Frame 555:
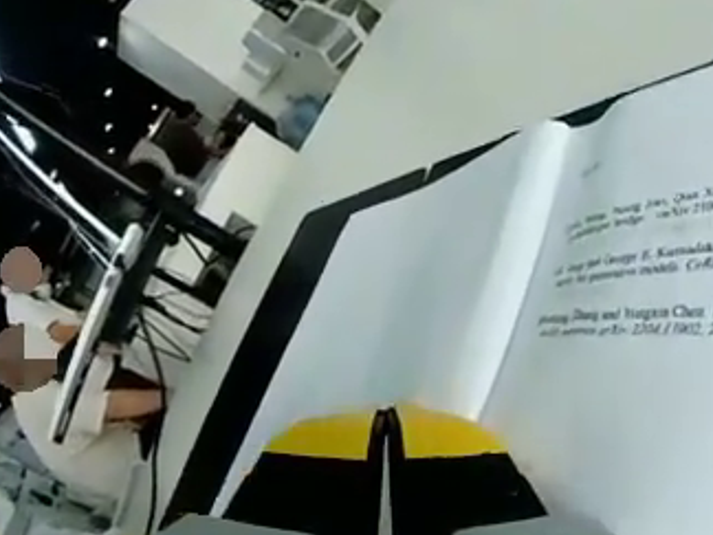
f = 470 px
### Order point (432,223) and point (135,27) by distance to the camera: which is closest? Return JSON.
{"estimate": "point (432,223)"}

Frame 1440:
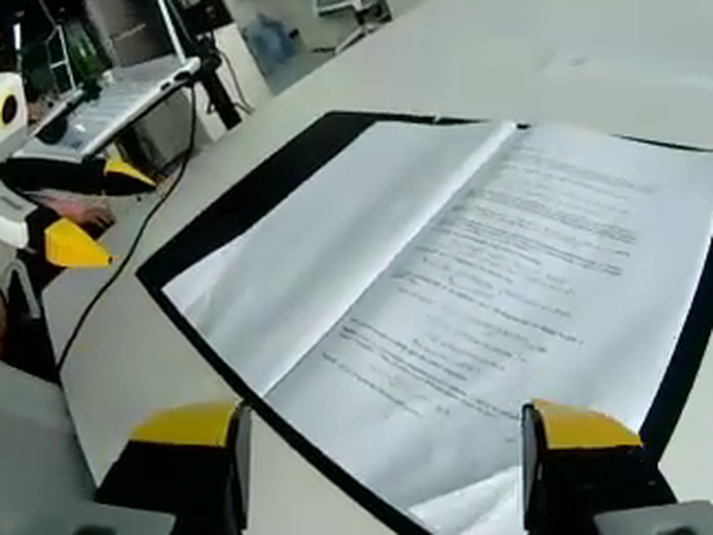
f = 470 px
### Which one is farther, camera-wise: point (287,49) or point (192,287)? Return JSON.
{"estimate": "point (287,49)"}

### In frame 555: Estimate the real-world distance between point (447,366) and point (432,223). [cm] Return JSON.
{"estimate_cm": 7.5}

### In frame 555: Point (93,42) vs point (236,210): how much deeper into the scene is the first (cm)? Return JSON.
{"estimate_cm": 186.9}

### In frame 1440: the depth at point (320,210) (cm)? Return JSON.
{"estimate_cm": 40.8}

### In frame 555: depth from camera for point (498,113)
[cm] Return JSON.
{"estimate_cm": 20.4}

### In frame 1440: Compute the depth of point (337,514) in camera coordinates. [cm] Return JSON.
{"estimate_cm": 20.8}

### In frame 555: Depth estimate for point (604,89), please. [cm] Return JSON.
{"estimate_cm": 14.4}

